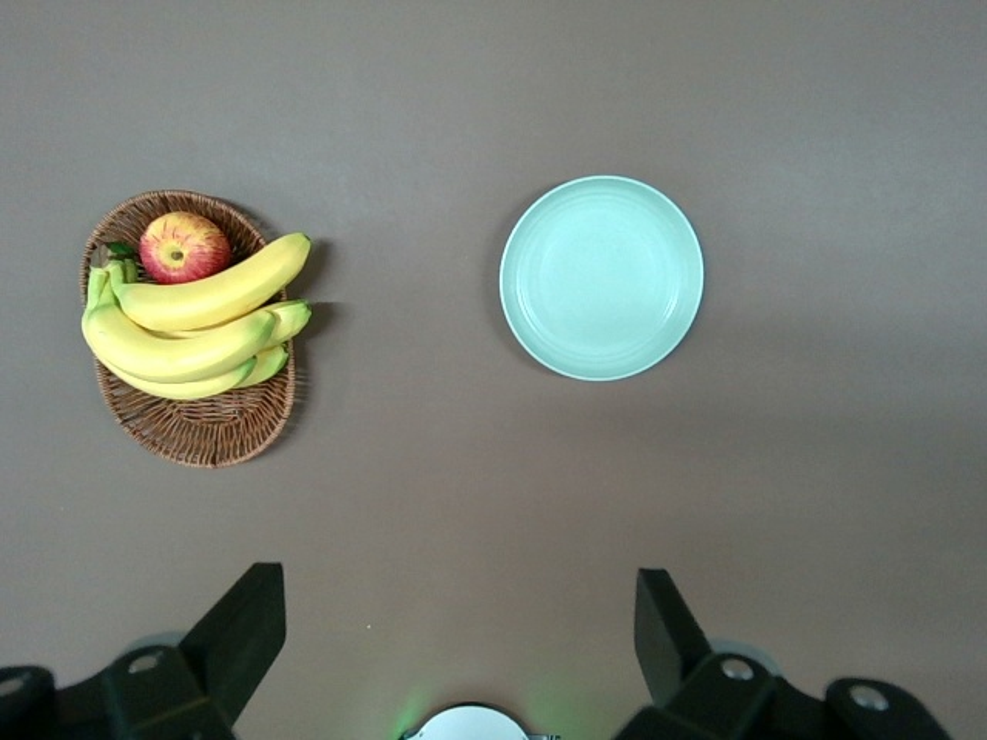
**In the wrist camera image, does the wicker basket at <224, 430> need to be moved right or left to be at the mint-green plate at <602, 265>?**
Right

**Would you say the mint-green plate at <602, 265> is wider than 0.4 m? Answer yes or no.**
No

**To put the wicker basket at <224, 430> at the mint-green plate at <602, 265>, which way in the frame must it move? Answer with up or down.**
Up

